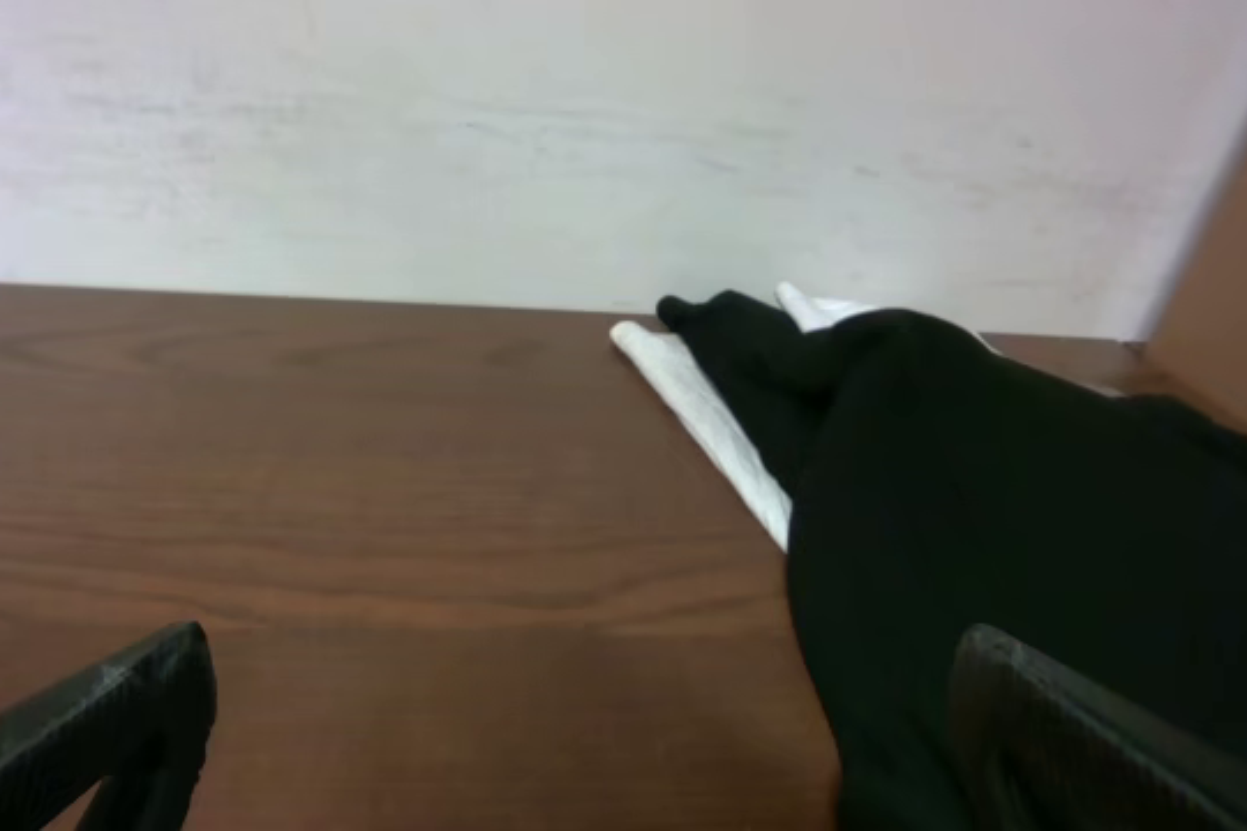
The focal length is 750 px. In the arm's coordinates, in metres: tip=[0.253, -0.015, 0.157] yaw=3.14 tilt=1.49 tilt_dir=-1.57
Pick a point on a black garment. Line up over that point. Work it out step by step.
Black garment: pixel (1042, 508)
Going straight down, the gripper lands: below the picture
Gap right in the picture ≈ 0.237 m
Gap up in the picture ≈ 0.236 m
Picture right, in the arm's axes = (cos(yaw), sin(yaw)) = (cos(3.14), sin(3.14)) = (-1.000, 0.002)
Picture up, in the arm's axes = (-sin(yaw), cos(yaw)) = (-0.002, -1.000)
Move = gap right * picture right + gap up * picture up = 0.237 * (-1.000, 0.002) + 0.236 * (-0.002, -1.000) = (-0.237, -0.236) m
New position = tip + move = (0.253, -0.015) + (-0.237, -0.236) = (0.016, -0.251) m
Length of the move = sqrt((-0.237)^2 + (-0.236)^2) = 0.334 m
Lined up before moving (within 0.02 m)? 0.334 >= 0.02, so no
